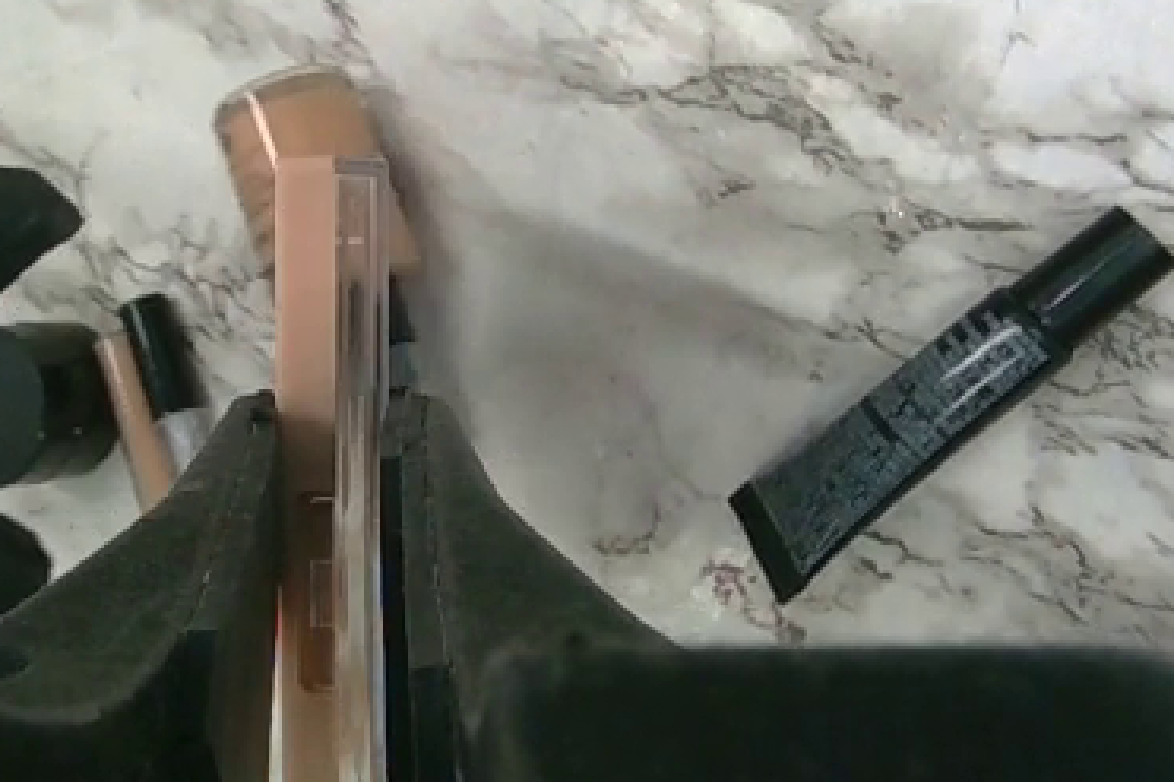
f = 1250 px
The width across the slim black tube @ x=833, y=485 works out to 1.7 cm.
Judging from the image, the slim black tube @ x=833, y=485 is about 9.5 cm long.
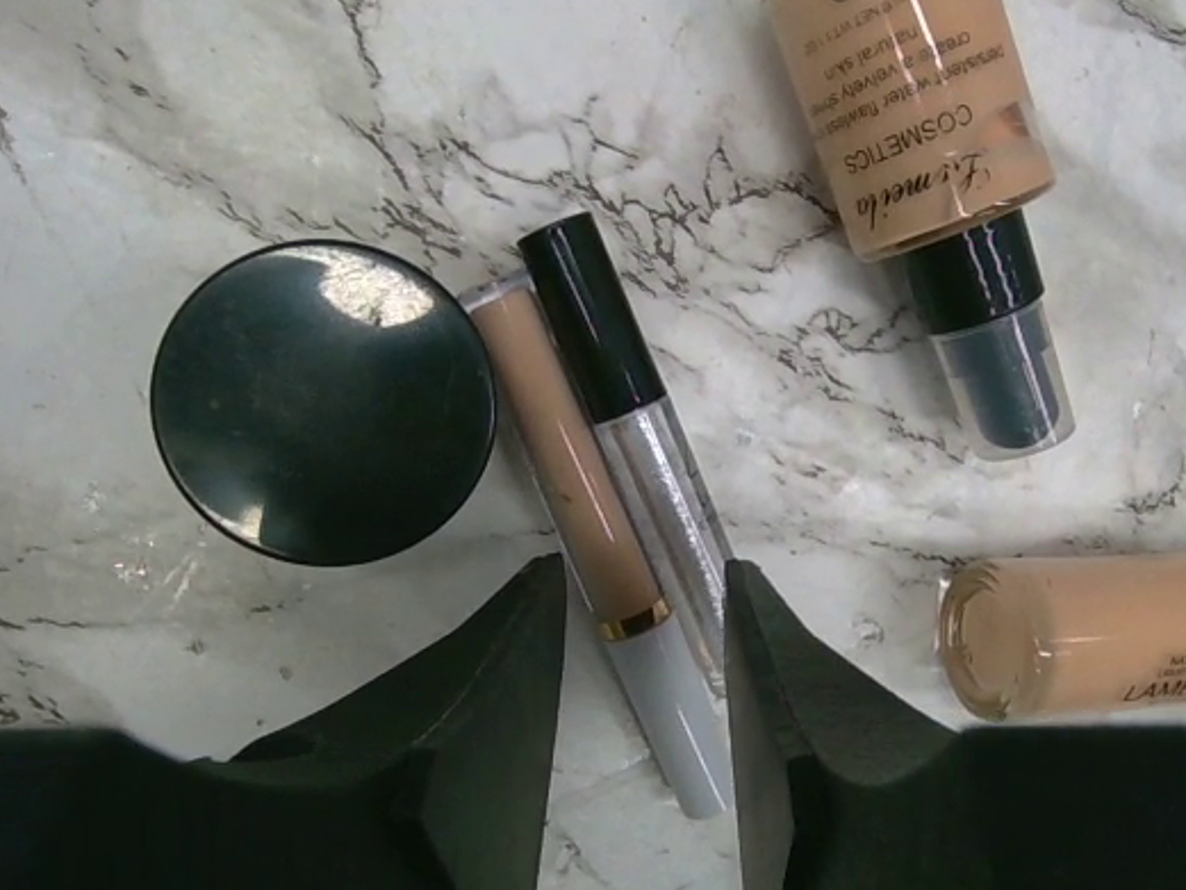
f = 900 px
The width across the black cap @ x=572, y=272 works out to 1.3 cm.
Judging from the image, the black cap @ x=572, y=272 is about 3.3 cm long.
